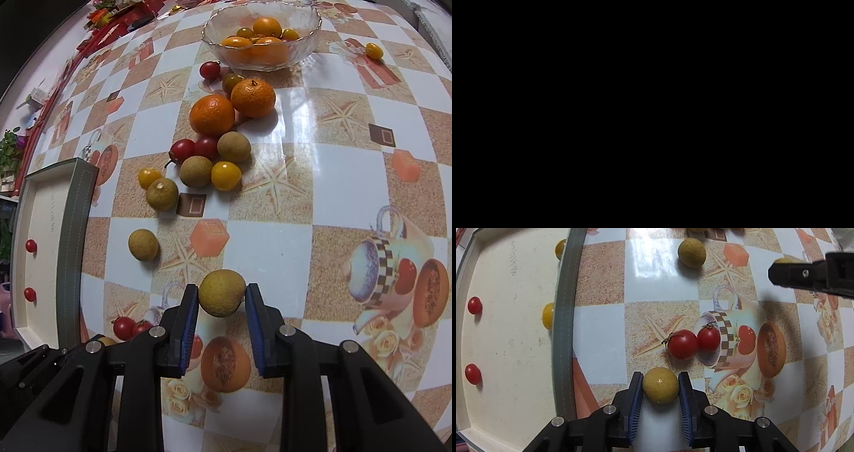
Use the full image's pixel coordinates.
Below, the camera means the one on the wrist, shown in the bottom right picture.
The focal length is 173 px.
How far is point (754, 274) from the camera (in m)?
0.15
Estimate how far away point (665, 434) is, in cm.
12.9
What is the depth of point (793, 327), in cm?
15.1
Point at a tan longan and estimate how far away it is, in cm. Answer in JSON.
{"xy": [660, 389], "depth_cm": 10.9}
